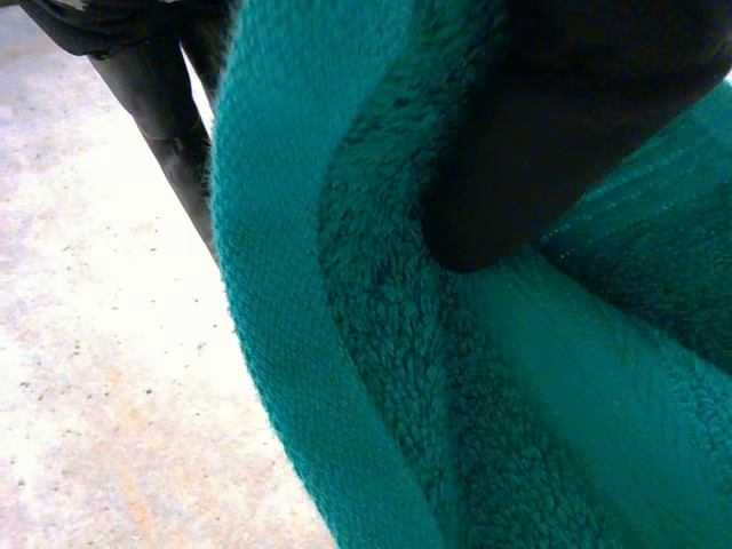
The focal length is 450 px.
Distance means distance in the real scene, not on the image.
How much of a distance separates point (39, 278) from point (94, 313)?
125 mm

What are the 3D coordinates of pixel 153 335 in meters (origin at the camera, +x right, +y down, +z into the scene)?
(-0.353, 0.095, 0.741)

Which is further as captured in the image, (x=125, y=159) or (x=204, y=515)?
(x=125, y=159)

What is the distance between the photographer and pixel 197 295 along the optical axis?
776 millimetres

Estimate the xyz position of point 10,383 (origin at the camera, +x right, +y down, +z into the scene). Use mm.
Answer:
(-555, 165, 694)

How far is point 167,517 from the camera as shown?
2.072 feet

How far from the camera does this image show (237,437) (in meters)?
0.69

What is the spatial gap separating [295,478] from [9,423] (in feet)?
1.44

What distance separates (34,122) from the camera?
35.53 inches

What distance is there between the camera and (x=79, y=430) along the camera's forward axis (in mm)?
672

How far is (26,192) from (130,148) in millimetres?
203

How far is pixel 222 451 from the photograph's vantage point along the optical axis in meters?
0.68

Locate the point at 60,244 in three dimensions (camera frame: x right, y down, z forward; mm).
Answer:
(-551, -61, 798)

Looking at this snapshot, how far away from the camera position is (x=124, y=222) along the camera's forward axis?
824 millimetres

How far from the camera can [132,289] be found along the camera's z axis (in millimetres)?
772

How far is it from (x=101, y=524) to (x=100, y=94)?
0.83 meters

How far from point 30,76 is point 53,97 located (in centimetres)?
8.4

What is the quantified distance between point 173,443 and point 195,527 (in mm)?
124

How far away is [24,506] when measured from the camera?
0.63 m
